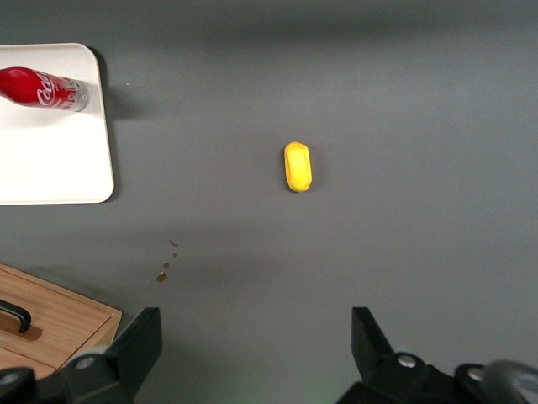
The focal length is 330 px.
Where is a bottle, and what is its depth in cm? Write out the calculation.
Position in the image: (29, 87)
Opposite edges: (41, 107), (46, 73)
Apparent size = sqrt((46 - 41)**2 + (107 - 73)**2) = 34 px
Physical size ~ 4.7 cm
Depth = focal length * physical size / apparent size = 330 * 4.7 / 34 = 45.6 cm
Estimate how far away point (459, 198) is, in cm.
56.7
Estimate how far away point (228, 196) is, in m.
0.58
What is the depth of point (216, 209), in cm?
58.1
